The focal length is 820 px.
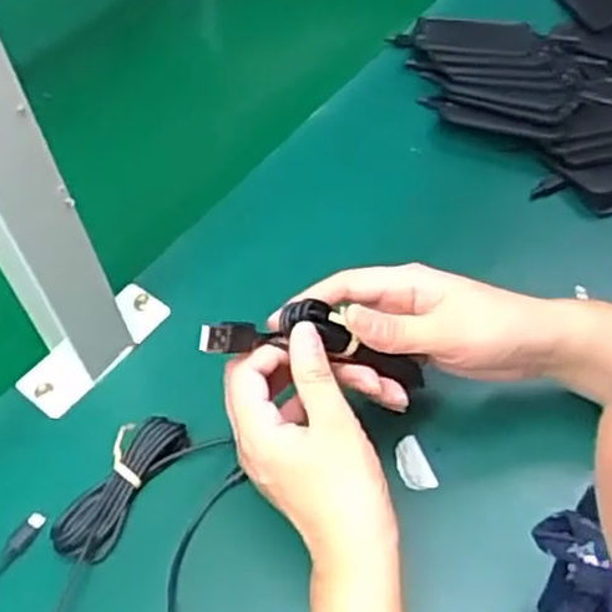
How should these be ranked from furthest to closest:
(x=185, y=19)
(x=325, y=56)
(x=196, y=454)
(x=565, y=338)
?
(x=325, y=56) > (x=185, y=19) > (x=196, y=454) > (x=565, y=338)

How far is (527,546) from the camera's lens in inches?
18.03

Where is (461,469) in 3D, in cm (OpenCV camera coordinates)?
(9.0, 9.4, 47.4)

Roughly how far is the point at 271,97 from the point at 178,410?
0.71 metres

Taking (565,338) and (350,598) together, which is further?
(565,338)

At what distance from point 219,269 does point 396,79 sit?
22.9 centimetres

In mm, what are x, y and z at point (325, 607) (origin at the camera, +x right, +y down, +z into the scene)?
(9, 134, 374)

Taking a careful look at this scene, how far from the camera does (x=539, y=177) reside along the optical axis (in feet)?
1.92

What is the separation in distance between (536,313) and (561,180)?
19.4 cm

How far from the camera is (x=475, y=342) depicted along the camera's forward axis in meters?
0.42

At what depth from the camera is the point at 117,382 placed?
1.736 ft

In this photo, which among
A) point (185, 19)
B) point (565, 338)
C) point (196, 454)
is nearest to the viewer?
point (565, 338)

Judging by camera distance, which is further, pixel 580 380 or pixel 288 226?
pixel 288 226

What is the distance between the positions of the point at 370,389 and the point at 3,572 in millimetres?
224

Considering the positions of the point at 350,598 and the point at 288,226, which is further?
the point at 288,226

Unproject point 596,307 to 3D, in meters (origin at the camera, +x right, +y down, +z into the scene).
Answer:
(0.157, 0.001, 0.435)

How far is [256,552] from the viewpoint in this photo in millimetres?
469

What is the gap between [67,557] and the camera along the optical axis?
461 millimetres

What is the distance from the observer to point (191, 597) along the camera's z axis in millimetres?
452

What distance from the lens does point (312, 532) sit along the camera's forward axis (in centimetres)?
38.7

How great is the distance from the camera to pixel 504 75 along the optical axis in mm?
622

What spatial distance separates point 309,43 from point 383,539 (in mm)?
938

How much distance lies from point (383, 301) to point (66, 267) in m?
0.17
